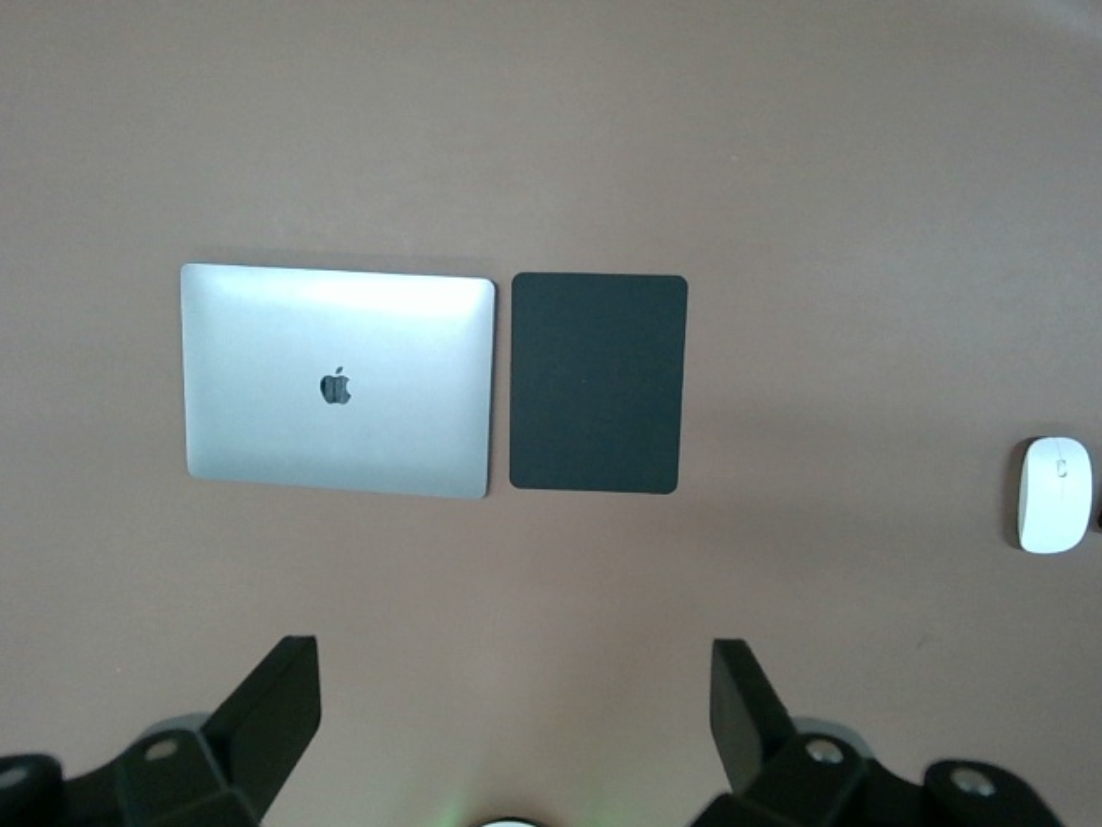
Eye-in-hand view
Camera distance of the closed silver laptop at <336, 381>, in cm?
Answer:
64.4 centimetres
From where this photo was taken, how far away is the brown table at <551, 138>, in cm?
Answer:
60.5 centimetres
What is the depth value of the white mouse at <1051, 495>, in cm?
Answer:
61.0 centimetres
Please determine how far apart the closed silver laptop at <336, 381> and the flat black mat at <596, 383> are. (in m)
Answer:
0.251 metres
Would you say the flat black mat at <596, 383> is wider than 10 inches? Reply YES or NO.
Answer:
NO
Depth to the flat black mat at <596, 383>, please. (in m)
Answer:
0.638 metres
